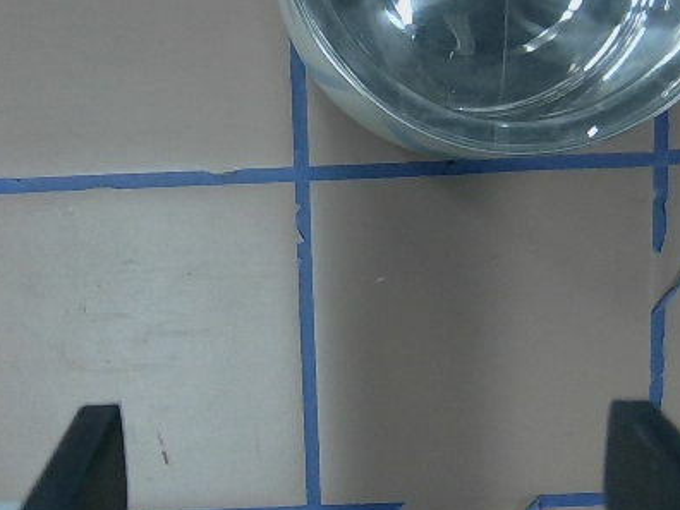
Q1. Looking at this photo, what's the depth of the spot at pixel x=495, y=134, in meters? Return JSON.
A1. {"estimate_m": 0.397}

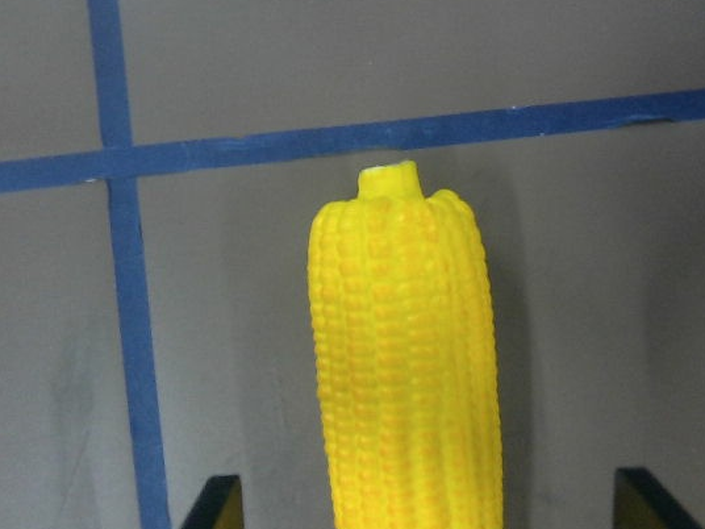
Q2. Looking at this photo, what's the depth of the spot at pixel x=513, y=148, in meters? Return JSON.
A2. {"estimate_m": 0.196}

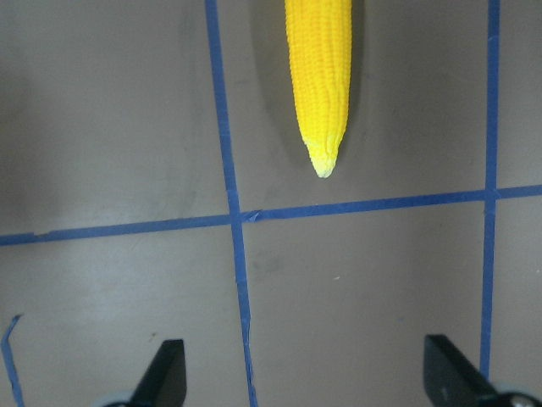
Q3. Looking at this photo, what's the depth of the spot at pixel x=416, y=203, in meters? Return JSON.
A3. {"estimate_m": 0.369}

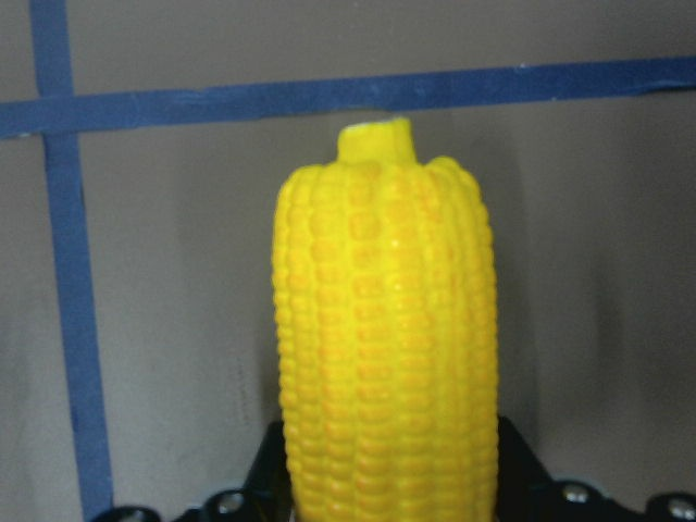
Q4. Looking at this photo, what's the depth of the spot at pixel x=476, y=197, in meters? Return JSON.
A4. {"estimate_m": 0.108}

